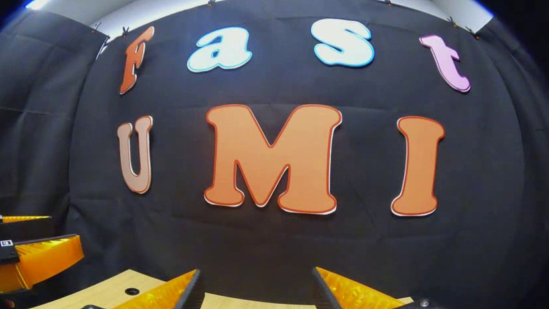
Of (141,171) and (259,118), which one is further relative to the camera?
(141,171)

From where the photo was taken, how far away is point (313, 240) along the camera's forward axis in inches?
19.35

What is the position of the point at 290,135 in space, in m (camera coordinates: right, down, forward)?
(0.038, -0.053, 0.504)

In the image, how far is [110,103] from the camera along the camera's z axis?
0.620 meters

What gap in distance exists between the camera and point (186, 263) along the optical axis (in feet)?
1.794

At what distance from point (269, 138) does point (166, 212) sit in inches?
15.60

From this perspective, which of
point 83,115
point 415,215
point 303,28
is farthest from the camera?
point 83,115

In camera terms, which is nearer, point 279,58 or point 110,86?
point 279,58

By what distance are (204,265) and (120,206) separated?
394 millimetres

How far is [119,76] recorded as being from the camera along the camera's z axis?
0.622 metres

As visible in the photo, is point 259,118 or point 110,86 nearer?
point 259,118

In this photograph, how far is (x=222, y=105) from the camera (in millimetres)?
538

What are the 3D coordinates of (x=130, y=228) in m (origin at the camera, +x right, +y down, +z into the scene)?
(-0.517, 0.288, 0.590)

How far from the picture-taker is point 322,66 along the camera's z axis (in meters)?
0.513

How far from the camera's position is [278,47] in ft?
1.752

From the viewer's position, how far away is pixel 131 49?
63.1 cm

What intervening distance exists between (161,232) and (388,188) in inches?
26.77

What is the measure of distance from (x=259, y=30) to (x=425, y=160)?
24.52 inches

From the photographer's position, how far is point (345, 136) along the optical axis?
49.0 centimetres

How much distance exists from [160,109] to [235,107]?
0.256 metres

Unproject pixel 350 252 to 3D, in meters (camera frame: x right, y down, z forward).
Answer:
(0.209, 0.282, 0.477)

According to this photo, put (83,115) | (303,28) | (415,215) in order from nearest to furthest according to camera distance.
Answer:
(415,215) → (303,28) → (83,115)

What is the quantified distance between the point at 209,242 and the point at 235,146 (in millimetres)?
318
